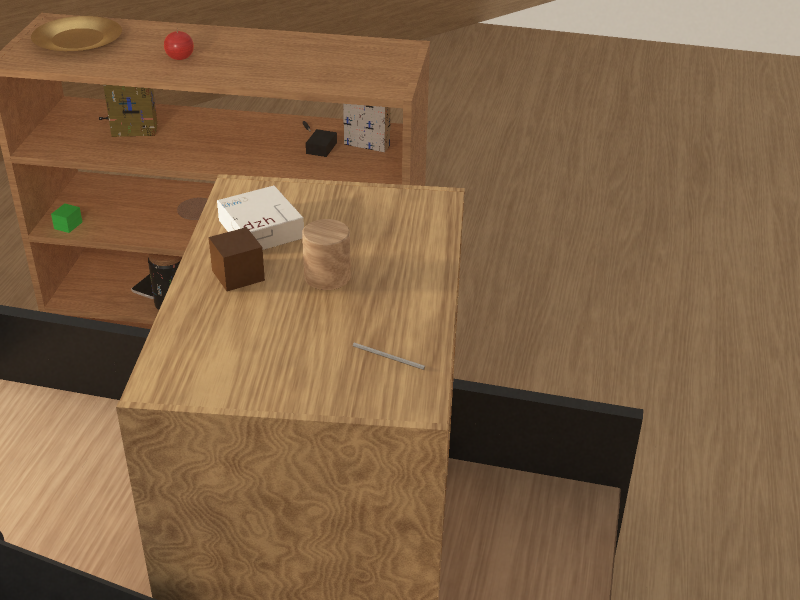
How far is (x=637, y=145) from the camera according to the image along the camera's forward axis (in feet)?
13.86

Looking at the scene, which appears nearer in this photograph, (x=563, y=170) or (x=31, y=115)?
(x=31, y=115)

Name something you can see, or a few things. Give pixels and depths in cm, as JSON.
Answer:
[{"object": "cube", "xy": [236, 259], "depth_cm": 107.8}]

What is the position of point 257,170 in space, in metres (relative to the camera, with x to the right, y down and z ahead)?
(-0.308, -0.280, 2.334)

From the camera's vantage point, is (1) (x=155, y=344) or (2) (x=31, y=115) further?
(2) (x=31, y=115)

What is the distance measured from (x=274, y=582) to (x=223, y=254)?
0.33 meters

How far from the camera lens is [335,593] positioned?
42.57 inches

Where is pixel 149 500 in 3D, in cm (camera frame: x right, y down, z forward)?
(-23.7, 19.0, 102.2)

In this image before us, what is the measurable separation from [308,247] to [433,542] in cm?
31.2

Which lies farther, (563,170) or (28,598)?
(563,170)

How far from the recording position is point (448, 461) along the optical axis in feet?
5.01

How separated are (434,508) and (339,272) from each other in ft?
0.84

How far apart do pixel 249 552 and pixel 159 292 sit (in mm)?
1592

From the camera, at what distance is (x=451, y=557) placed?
1388 mm

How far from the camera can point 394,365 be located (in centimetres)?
100.5

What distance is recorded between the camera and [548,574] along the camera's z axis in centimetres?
136.9

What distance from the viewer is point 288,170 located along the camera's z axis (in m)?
2.34

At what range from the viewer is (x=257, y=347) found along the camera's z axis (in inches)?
40.28
